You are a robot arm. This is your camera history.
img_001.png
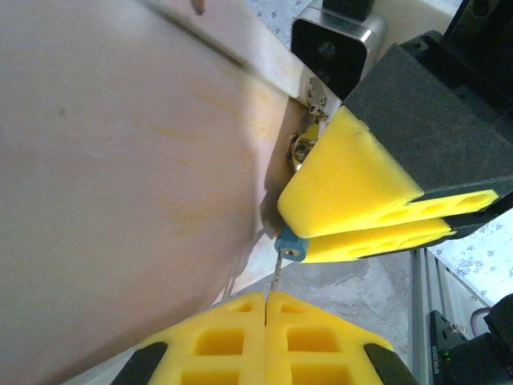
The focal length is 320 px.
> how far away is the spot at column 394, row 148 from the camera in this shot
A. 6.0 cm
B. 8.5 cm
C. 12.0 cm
B. 8.5 cm
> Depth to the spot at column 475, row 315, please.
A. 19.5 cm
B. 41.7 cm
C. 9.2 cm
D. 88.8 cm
B. 41.7 cm
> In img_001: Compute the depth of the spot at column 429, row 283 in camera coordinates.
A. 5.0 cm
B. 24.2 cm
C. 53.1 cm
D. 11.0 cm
C. 53.1 cm
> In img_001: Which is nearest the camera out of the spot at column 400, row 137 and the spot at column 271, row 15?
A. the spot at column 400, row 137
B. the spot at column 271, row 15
A. the spot at column 400, row 137
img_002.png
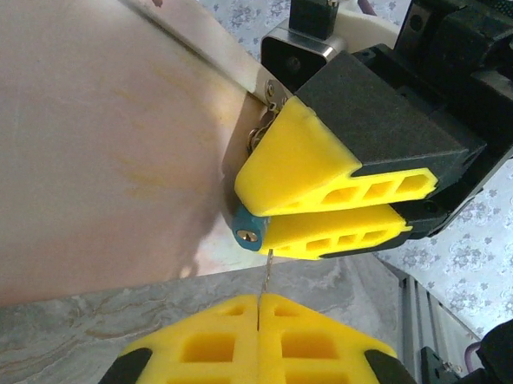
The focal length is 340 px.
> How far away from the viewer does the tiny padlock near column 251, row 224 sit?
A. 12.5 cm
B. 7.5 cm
A. 12.5 cm
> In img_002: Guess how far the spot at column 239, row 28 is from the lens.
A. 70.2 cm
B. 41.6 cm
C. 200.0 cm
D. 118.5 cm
A. 70.2 cm
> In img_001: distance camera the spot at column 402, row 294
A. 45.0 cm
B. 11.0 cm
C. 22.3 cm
A. 45.0 cm
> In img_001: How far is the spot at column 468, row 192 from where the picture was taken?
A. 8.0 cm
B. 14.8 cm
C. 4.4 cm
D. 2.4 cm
A. 8.0 cm
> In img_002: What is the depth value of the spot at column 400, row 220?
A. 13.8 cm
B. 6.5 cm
A. 13.8 cm
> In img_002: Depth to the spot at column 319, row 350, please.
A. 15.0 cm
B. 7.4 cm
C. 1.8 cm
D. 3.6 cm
B. 7.4 cm
